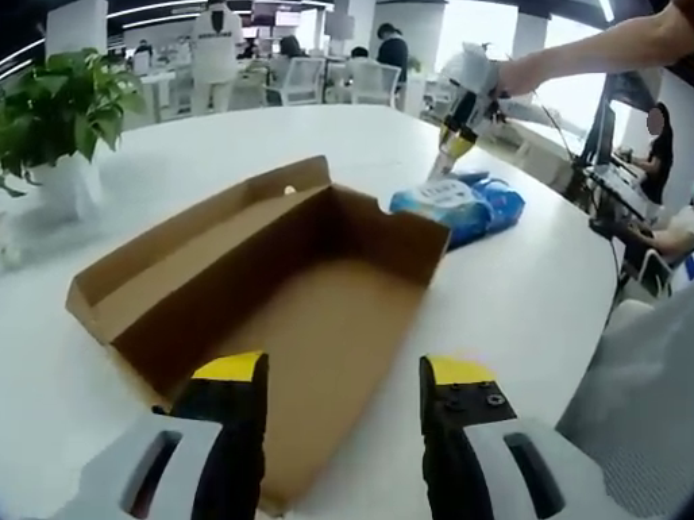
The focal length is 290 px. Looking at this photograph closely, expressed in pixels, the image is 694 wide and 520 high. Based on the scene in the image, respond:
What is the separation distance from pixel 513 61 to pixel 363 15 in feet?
22.150

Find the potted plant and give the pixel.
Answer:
(43,126)

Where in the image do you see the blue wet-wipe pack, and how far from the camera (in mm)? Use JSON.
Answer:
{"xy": [457, 204], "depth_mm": 384}

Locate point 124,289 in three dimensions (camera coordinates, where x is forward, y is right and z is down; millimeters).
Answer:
(234, -232, 37)

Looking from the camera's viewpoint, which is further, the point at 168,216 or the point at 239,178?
the point at 239,178

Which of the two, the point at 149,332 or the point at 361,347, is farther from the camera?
the point at 361,347

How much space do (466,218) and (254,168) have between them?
41.2cm

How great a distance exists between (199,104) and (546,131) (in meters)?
3.245

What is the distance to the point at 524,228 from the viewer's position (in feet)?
1.631

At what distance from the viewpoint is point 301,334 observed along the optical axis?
0.275 meters

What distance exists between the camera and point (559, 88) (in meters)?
2.907

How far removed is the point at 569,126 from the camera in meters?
2.994

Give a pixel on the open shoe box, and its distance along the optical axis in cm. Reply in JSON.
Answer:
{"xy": [284, 281], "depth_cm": 32.2}

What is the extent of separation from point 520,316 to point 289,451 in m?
0.311

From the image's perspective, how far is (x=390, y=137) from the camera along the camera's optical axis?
2.645 feet

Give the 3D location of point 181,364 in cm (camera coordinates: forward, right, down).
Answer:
(21.6, -14.8, 9.8)

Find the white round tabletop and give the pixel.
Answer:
(14, 369)

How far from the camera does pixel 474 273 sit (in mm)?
378

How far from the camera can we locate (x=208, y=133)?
2.288 feet

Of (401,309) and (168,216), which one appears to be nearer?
(401,309)

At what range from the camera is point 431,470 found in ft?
0.225
